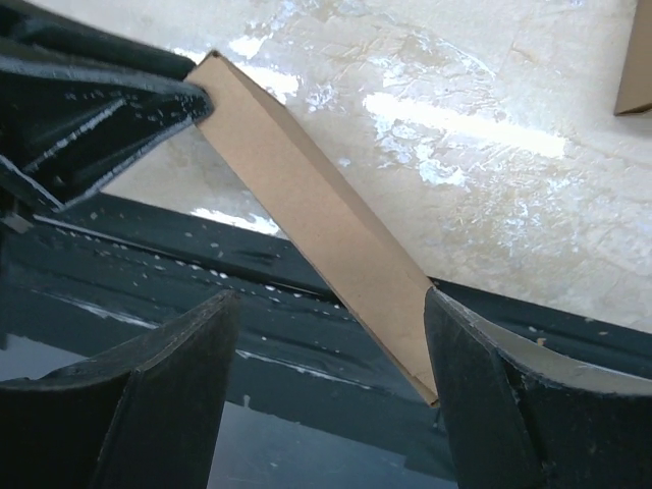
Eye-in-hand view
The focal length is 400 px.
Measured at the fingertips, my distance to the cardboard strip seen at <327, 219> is 5.1 cm.
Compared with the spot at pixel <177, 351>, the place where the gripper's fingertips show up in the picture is higher.
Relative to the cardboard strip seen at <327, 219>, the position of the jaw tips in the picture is lower.
